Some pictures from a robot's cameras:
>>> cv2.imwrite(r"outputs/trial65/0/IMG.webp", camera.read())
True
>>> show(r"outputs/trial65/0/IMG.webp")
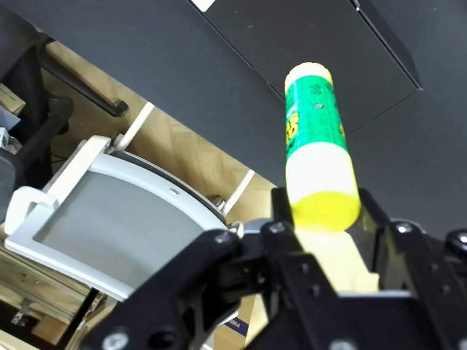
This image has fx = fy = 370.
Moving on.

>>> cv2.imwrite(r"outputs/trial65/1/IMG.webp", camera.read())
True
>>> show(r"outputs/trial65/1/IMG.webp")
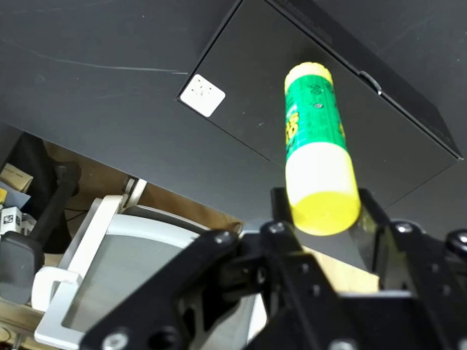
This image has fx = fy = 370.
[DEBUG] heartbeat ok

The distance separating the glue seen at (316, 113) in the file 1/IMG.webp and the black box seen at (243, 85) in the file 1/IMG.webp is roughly 8.7cm.
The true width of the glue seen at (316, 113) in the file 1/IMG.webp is 2.9cm.
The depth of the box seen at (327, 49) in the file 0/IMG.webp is 30.5cm.
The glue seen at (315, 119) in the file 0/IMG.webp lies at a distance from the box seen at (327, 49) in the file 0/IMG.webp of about 14.7cm.
